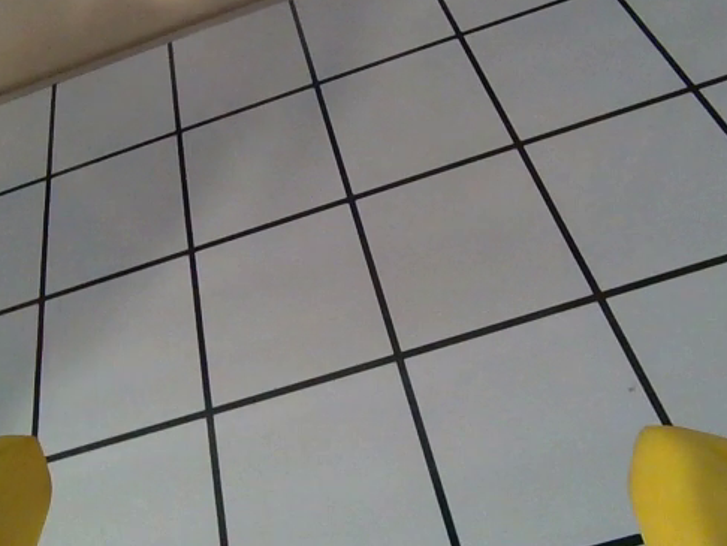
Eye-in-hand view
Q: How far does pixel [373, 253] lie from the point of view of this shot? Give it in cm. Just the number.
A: 32.4
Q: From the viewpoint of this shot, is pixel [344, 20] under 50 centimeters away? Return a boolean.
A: true
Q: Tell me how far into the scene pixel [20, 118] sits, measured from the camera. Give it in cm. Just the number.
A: 43.3
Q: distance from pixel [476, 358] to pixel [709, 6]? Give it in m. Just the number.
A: 0.264
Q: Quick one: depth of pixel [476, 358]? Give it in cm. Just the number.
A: 28.7
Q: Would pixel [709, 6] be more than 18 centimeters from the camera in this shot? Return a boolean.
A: true
